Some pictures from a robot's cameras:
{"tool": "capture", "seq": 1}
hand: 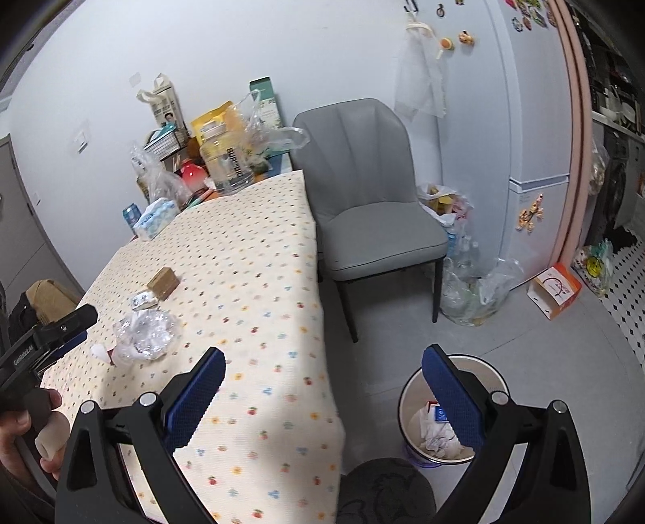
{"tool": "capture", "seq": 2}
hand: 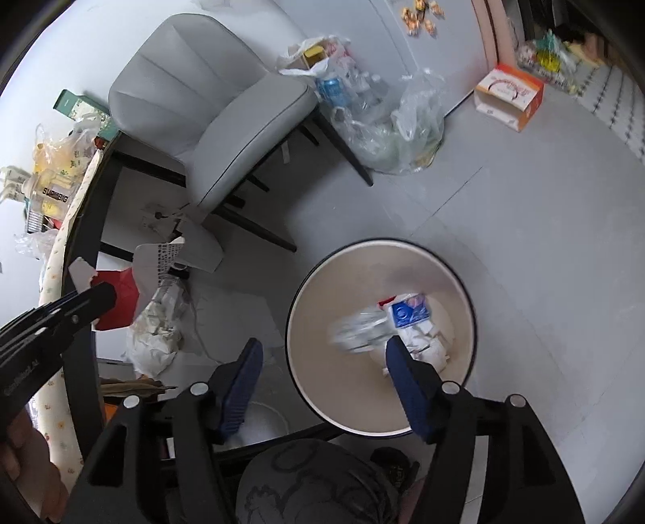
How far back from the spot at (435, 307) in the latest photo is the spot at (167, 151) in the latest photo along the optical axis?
18.7 cm

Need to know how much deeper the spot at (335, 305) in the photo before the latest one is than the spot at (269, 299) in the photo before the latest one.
96.3 cm

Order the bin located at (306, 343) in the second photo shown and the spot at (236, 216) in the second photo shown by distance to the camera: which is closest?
the bin located at (306, 343) in the second photo shown

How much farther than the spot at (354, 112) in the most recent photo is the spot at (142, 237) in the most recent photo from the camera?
35.7 cm

